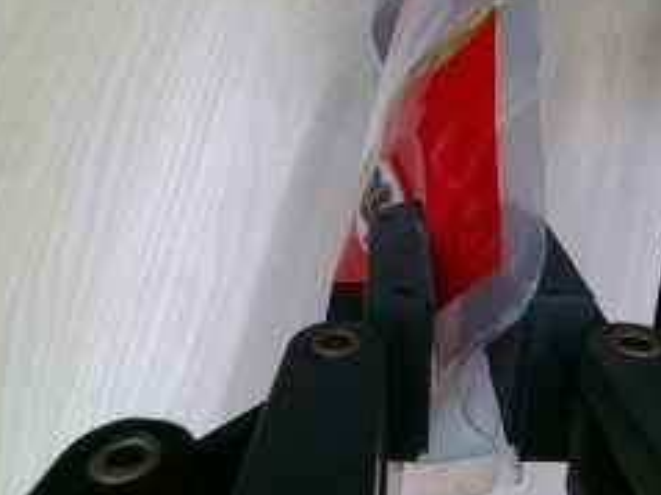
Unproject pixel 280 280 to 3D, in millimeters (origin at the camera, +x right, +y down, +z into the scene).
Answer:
(-28, 20, 362)

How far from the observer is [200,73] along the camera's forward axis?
0.401 meters

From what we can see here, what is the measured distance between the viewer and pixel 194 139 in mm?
391

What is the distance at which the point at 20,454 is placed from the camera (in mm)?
361

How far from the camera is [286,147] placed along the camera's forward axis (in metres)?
0.381

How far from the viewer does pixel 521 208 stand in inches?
3.49

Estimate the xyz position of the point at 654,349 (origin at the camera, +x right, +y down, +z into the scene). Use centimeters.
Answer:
(4.2, 1.3, 7.2)

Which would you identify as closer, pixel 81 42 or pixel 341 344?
pixel 341 344

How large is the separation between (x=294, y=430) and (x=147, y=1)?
0.417m

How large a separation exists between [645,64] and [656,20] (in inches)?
1.32

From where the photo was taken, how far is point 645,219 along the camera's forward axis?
339 millimetres

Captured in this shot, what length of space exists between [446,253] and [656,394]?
1.68 inches

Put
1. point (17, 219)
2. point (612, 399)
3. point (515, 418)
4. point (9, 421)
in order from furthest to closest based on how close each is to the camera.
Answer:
point (17, 219)
point (9, 421)
point (515, 418)
point (612, 399)

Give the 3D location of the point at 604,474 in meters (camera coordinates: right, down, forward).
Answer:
(0.036, 0.030, 0.074)

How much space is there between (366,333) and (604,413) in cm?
3.1

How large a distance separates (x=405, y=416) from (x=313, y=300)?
0.271 metres

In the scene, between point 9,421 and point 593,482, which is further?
point 9,421

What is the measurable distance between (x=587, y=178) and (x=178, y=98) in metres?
0.263

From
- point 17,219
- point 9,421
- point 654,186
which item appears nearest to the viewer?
point 654,186

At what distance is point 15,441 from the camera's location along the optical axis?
1.192ft

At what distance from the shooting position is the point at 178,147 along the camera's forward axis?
391 millimetres

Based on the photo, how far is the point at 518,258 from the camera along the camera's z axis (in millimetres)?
86

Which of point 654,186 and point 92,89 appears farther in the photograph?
point 92,89
